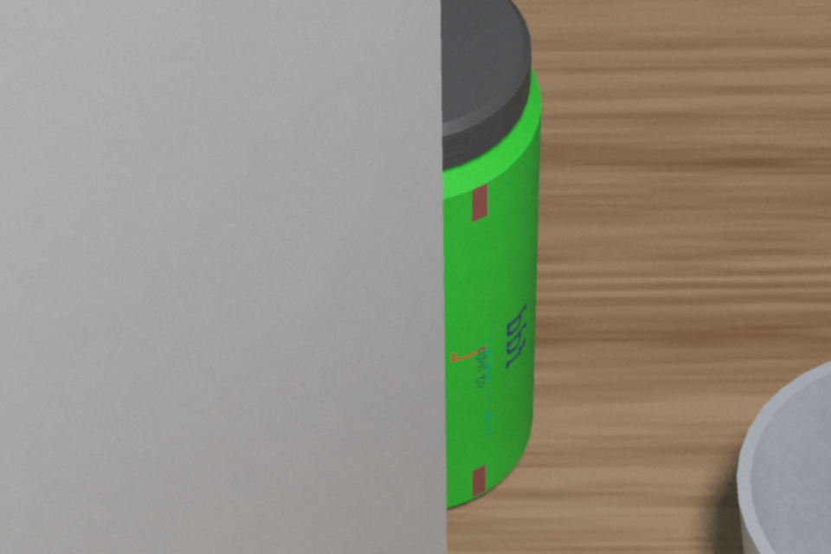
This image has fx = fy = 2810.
Does pixel [738, 525] fall at a range of less than 200cm from the camera?
A: No B: Yes
Answer:
B
how far away is pixel [543, 227] from the camera in this shot
A: 80cm B: 154cm
Answer:
A
Which of pixel [582, 502] and pixel [534, 28] is at the greater distance from the camera?
A: pixel [582, 502] B: pixel [534, 28]
Answer:
B
Please report the distance between the lens and pixel [668, 354].
A: 77cm B: 124cm
Answer:
A
Along the viewing direction, how far away is pixel [388, 450]?
A: 64cm B: 132cm
Answer:
A
In this picture, how far from the camera is pixel [415, 544]?
A: 68cm B: 149cm
Answer:
A
